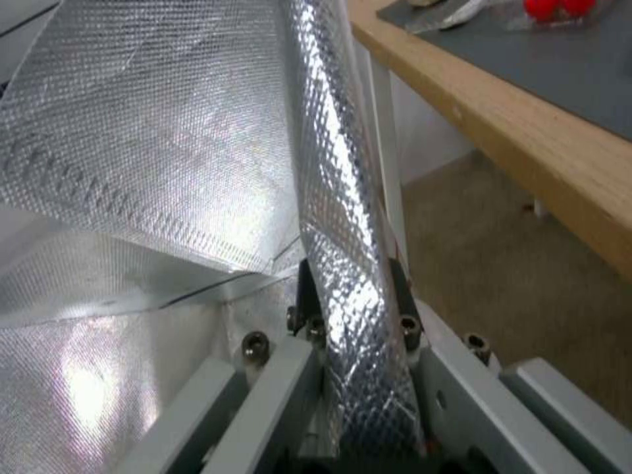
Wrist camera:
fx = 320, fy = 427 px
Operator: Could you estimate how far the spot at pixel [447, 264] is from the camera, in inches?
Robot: Around 44.6 in
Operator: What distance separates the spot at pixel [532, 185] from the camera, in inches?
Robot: Around 7.1 in
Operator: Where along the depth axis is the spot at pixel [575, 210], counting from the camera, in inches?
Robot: Around 6.0 in
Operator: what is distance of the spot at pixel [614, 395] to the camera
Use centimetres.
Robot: Around 72.4 cm
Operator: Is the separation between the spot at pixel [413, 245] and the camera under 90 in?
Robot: Yes
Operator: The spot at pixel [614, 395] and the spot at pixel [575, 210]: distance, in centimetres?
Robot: Around 84.3 cm
